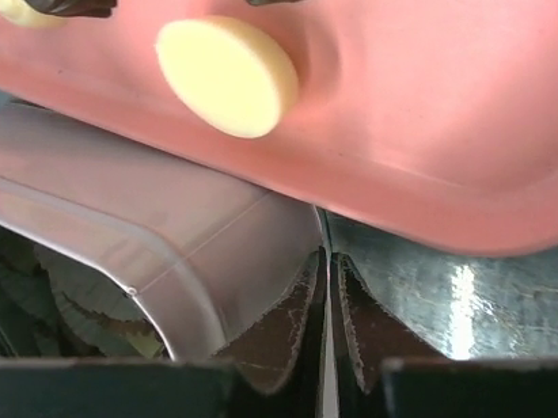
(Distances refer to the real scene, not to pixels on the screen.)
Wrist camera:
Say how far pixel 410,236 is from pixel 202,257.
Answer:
My estimate is 4.8 cm.
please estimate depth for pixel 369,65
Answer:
Pixel 369,65 sits about 11.4 cm away.
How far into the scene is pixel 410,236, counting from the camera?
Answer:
The depth is 11.6 cm.
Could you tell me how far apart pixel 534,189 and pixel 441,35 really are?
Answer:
My estimate is 3.6 cm.
